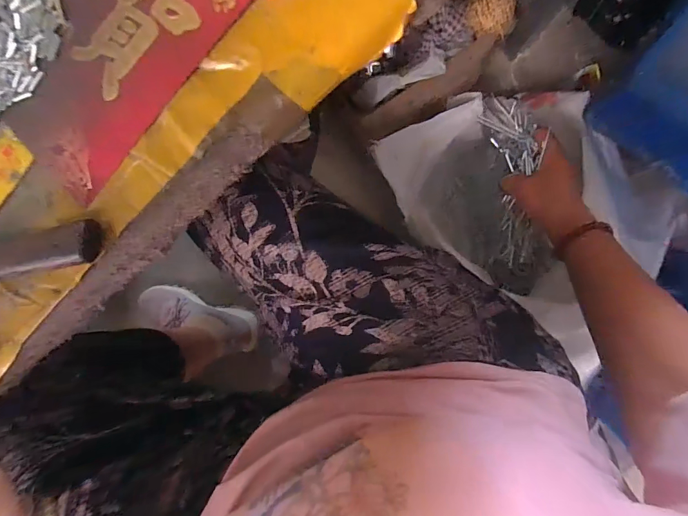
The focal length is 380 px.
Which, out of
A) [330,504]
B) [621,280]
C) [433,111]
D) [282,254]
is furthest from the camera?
[433,111]

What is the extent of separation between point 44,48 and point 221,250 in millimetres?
180

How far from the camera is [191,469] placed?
38.6 cm

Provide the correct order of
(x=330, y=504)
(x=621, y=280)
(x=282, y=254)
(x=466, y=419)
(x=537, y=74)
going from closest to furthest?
1. (x=330, y=504)
2. (x=466, y=419)
3. (x=282, y=254)
4. (x=621, y=280)
5. (x=537, y=74)

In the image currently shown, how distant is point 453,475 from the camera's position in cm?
19.9

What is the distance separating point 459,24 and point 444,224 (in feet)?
1.146

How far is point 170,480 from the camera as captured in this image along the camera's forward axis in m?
0.367

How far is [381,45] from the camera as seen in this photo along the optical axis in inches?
7.39

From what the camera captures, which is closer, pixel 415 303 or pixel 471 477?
pixel 471 477

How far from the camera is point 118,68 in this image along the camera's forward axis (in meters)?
0.192

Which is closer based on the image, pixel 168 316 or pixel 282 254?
pixel 282 254

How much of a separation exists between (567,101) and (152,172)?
635 millimetres

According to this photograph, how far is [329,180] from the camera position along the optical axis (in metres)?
0.710

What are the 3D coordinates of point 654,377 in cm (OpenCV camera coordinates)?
(25.1, 9.7, 31.9)

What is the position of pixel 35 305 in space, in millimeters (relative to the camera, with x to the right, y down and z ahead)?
(-178, 27, 211)

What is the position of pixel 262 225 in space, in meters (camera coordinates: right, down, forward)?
(-0.069, -0.027, 0.318)

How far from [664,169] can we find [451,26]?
358 millimetres

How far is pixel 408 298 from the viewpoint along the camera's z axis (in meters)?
0.326

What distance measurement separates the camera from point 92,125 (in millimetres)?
196

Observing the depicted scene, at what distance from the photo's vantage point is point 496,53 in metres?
0.711

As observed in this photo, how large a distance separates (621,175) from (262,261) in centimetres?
52.2

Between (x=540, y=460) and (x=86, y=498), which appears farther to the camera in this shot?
(x=86, y=498)
